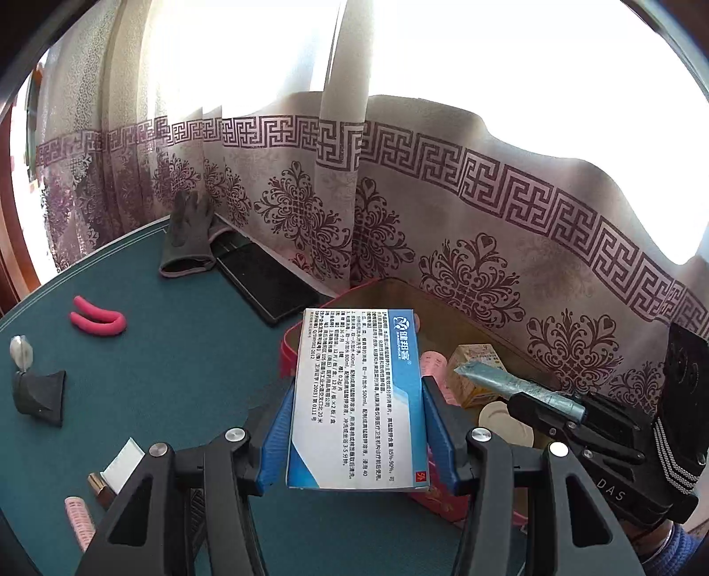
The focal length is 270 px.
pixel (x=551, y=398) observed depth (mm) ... 149
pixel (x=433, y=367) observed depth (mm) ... 226
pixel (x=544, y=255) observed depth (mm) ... 217
